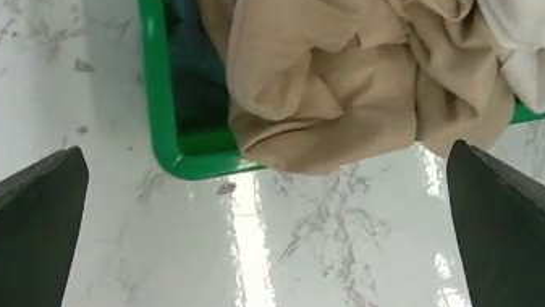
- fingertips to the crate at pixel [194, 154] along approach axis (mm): 82
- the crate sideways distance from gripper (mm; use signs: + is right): -33
